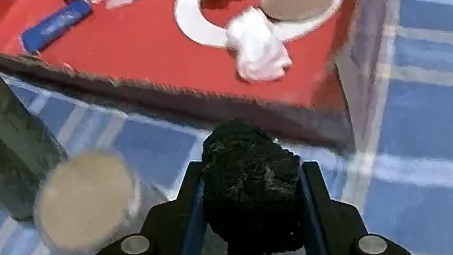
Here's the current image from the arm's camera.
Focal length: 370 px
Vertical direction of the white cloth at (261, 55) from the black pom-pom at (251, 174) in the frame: up
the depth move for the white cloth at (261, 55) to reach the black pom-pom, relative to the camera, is closer
